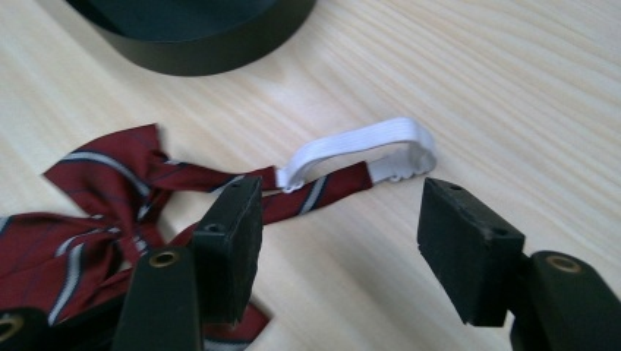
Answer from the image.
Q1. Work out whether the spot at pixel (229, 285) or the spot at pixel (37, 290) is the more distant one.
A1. The spot at pixel (37, 290)

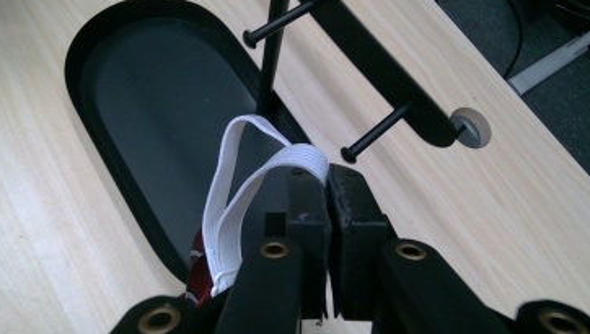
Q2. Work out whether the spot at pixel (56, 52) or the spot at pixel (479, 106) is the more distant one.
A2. The spot at pixel (479, 106)

